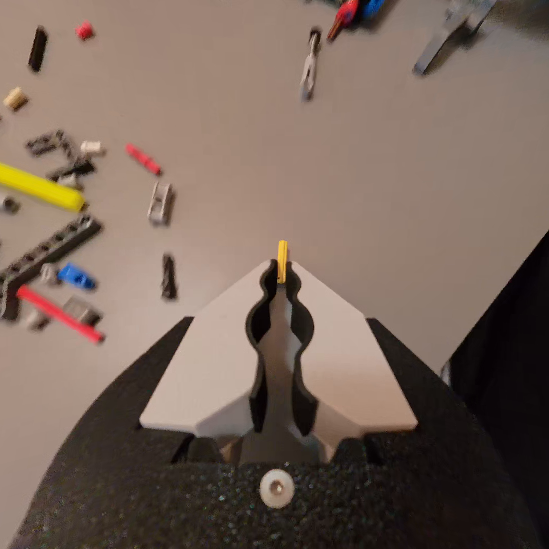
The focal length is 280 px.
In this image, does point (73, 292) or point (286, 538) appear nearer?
point (286, 538)

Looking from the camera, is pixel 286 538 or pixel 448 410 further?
pixel 448 410

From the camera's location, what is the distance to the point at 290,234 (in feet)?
0.54

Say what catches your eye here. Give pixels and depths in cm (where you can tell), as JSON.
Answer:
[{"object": "thin yellow plastic axle", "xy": [282, 257]}, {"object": "grey table", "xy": [380, 176], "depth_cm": 18.1}]

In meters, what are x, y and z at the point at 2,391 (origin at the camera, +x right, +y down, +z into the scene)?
(-0.127, 0.055, 0.131)

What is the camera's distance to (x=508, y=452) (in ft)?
0.47

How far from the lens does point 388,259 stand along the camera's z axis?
16.5 centimetres

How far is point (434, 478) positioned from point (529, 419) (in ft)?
0.47

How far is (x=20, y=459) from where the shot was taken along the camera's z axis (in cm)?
12.3

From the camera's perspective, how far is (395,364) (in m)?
0.08

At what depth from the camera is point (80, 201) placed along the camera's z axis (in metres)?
0.16

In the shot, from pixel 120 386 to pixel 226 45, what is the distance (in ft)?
0.74

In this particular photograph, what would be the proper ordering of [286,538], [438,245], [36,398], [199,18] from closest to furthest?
[286,538] < [36,398] < [438,245] < [199,18]

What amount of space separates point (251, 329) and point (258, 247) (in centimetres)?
7.6

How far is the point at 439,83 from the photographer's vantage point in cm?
20.6

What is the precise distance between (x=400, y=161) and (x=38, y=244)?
21.7cm

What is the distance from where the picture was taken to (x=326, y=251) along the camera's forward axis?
16.4 centimetres

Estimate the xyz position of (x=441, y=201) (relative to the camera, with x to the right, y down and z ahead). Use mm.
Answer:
(105, -45, 179)
